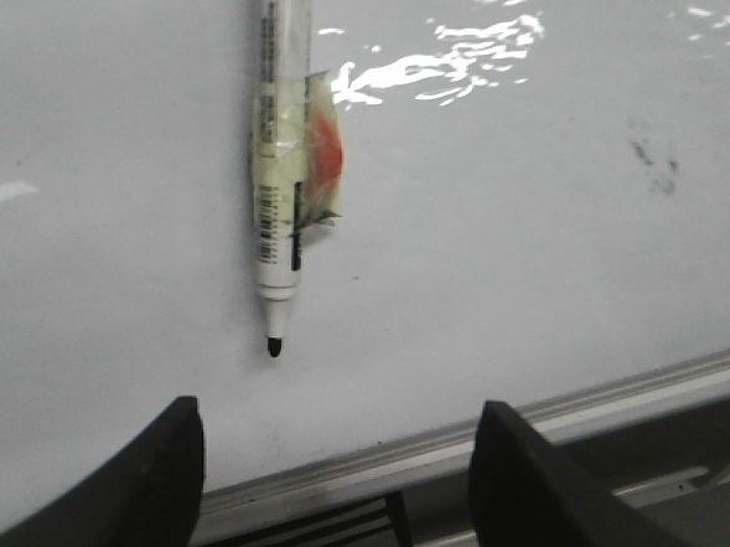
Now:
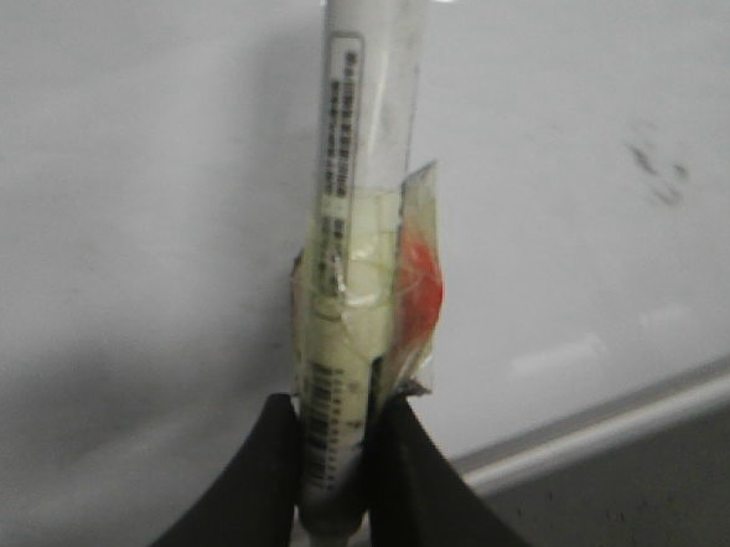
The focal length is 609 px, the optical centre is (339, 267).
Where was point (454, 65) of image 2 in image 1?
[496, 67]
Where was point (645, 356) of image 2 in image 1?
[647, 326]
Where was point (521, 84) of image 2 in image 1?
[545, 86]
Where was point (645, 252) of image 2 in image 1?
[645, 231]
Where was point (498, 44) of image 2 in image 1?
[529, 54]
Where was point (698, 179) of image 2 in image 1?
[686, 172]
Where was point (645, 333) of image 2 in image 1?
[647, 303]
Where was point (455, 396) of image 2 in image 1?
[485, 344]
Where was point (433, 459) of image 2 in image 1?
on the gripper
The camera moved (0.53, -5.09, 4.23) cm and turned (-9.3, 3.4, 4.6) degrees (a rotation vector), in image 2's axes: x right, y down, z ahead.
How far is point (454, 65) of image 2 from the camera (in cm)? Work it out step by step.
Same point in image 1: (496, 67)
Lens distortion: small
Without the rotation = (496, 67) rotated by (9.3, -3.4, -4.6) degrees = (446, -58)
Shift in y = -58 - 65 = -123 px
Pixels from centre = -58 - 267 = -325 px
Depth = (focal length · move down - pixels from centre · move ahead) / shift = (609 · (-5.09) - (-325) · 4.23) / (-123) = (-3099.81 - (-1374.75)) / (-123) = -1725.06 / (-123) = 14.0 cm
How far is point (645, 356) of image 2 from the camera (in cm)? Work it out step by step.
Same point in image 1: (647, 326)
Lens distortion: small
Without the rotation = (647, 326) rotated by (9.3, -3.4, -4.6) degrees = (603, 204)
Shift in y = 204 - 356 = -152 px
Pixels from centre = 204 - 267 = -63 px
Depth = (focal length · move down - pixels from centre · move ahead) / shift = (609 · (-5.09) - (-63) · 4.23) / (-152) = (-3099.81 - (-266.49)) / (-152) = -2833.32 / (-152) = 18.6 cm
